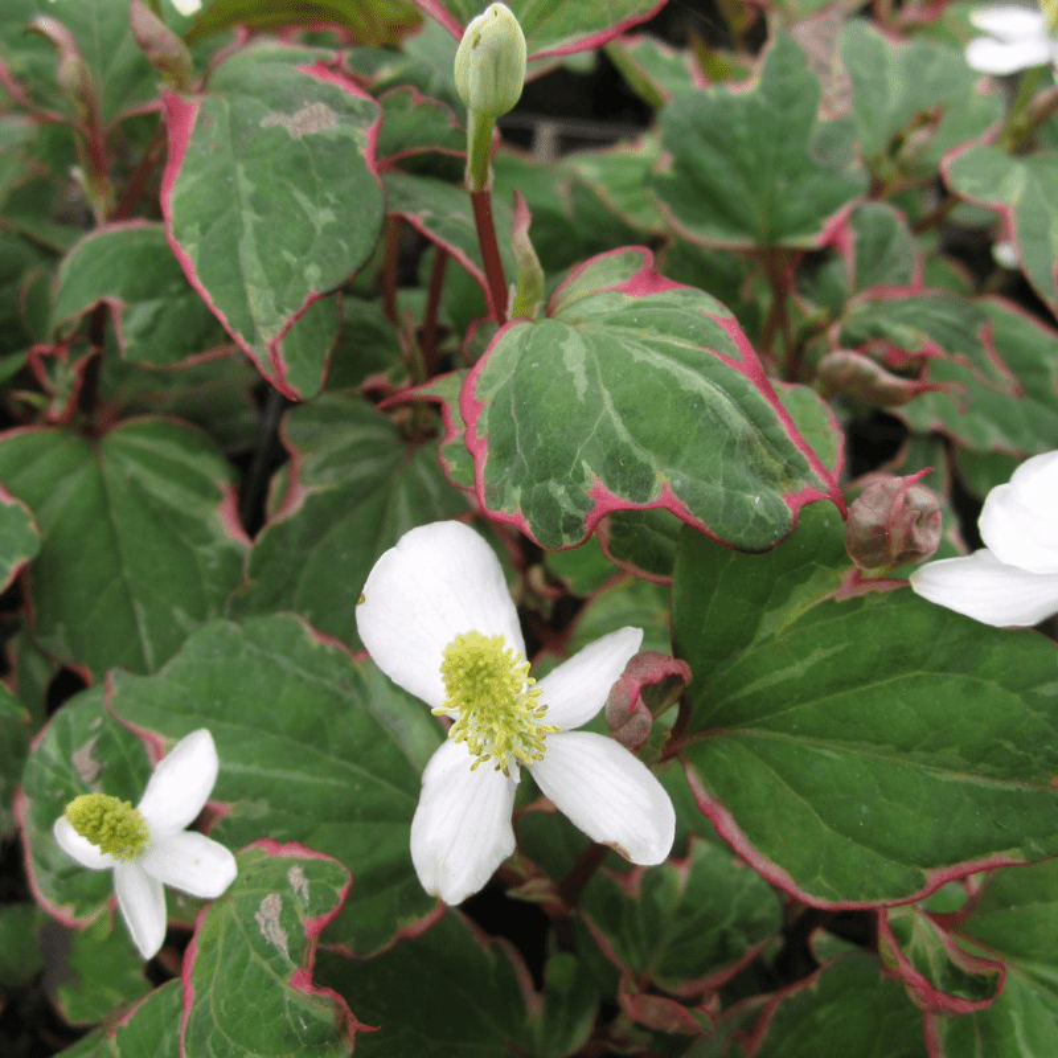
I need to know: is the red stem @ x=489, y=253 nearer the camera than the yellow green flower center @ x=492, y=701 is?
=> nope
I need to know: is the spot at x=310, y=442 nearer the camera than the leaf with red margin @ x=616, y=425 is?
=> nope
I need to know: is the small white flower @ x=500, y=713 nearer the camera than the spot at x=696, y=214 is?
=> yep
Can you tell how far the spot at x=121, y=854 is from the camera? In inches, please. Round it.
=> 5 in
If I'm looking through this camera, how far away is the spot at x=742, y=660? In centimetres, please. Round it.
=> 14 cm
